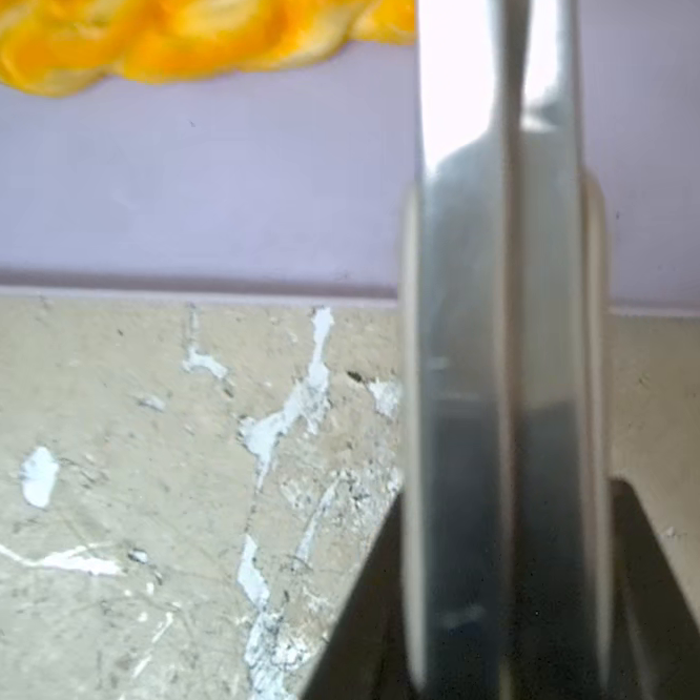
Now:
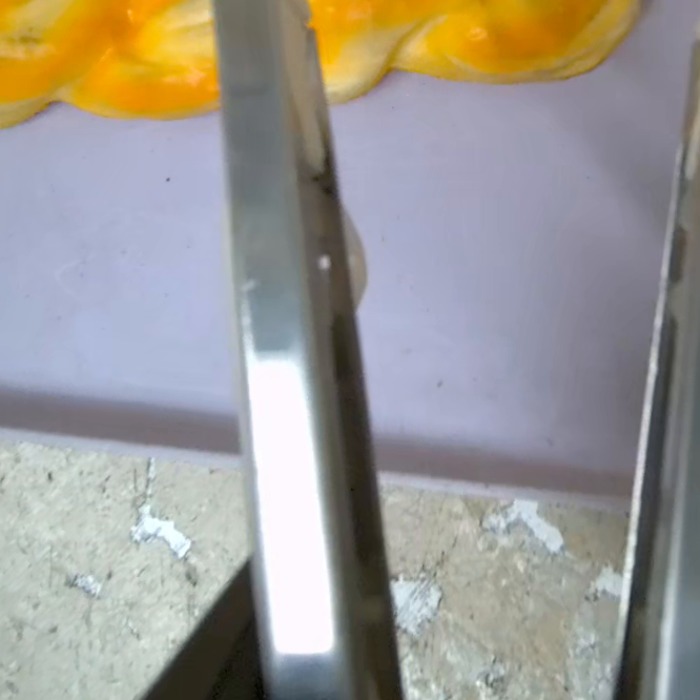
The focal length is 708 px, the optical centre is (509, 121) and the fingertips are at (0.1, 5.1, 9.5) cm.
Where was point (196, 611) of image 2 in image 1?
[232, 413]
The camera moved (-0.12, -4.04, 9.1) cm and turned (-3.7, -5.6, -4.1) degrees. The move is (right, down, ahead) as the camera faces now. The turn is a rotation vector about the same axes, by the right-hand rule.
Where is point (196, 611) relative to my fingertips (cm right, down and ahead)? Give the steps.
Match in image 1: (232, 413)
Lens distortion: small
Without the rotation = (232, 413) rotated by (3.7, 5.6, 4.1) degrees = (297, 335)
Disparity in y = 335 - 611 = -276 px
Pixels from centre = 335 - 121 = 214 px
Depth = (focal length * move down - pixels from centre * move ahead) / disparity = (708 * (-4.04) - 214 * 9.1) / (-276) = (-2860.32 - 1947.4) / (-276) = -4807.72 / (-276) = 17.4 cm
Right of the camera: about -7.7 cm
Down from the camera: about 11.2 cm
Offset = (right, down, depth) - fingertips = (-7.7, 11.2, 17.4) - (0.1, 5.1, 9.5) = (-7.8, 6.1, 7.9) cm
Between the fingers? no
